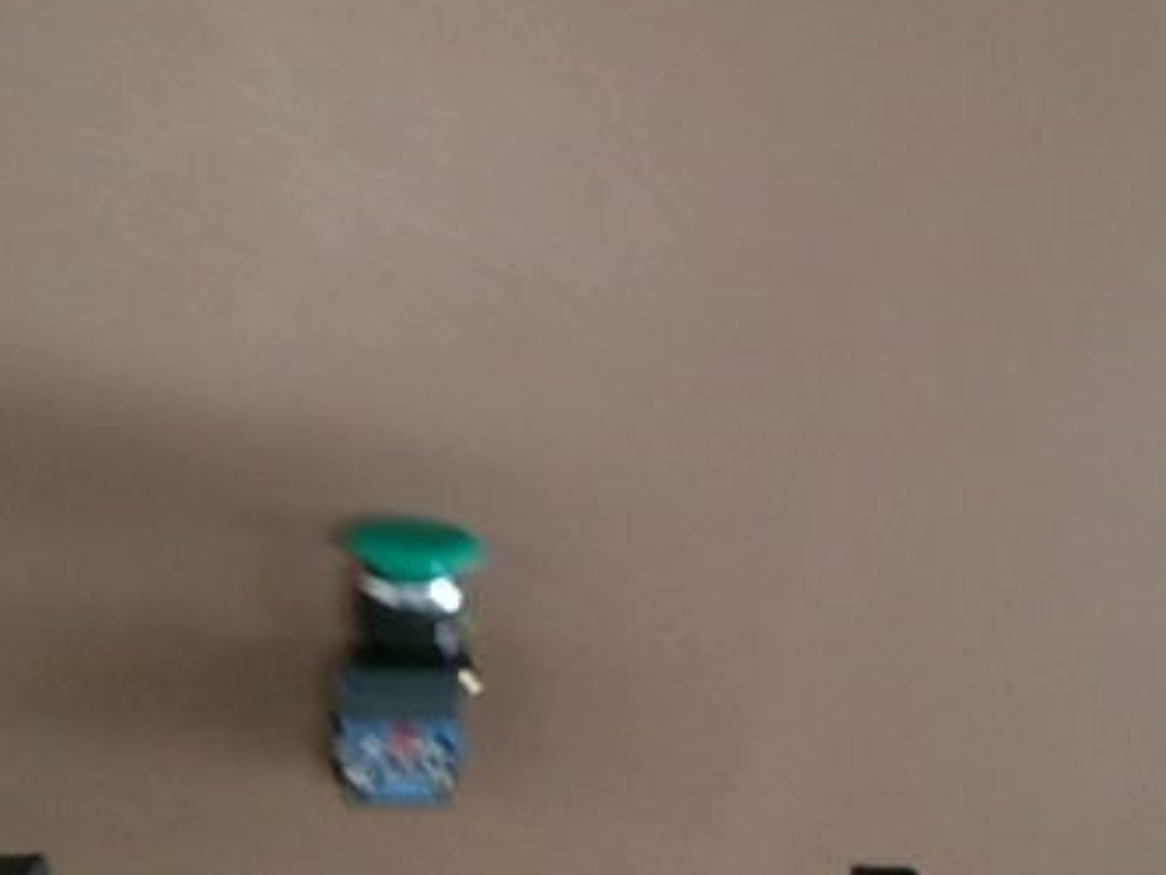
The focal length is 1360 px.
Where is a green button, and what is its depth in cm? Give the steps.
Pixel: (407, 551)
Edge pixels: (348, 547), (481, 547)
Apparent size = 481 - 348 = 133 px
Physical size: about 3.8 cm
Distance from the camera = focal length * physical size / apparent size = 1360 * 3.8 / 133 = 38.9 cm
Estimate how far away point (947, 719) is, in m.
0.459
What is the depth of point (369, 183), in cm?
39.7
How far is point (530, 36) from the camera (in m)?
0.403
